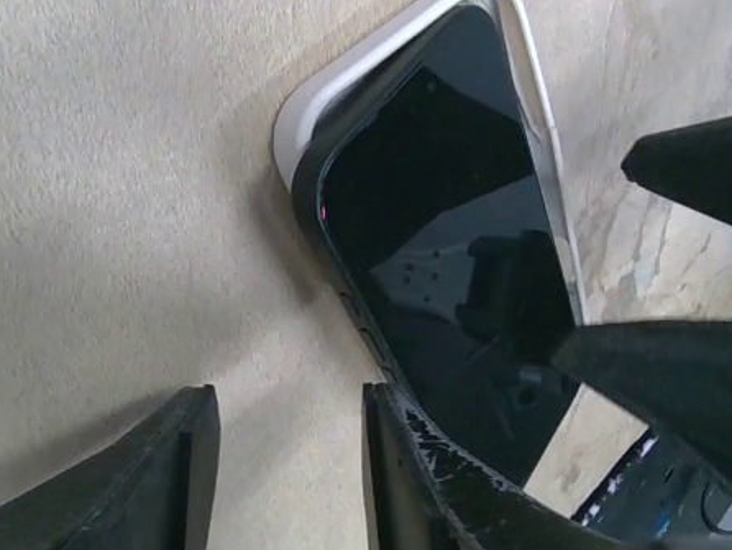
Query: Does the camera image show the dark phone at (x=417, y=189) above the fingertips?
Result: Yes.
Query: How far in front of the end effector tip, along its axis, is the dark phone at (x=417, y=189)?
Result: About 4cm, forward only.
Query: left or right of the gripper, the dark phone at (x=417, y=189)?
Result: Right!
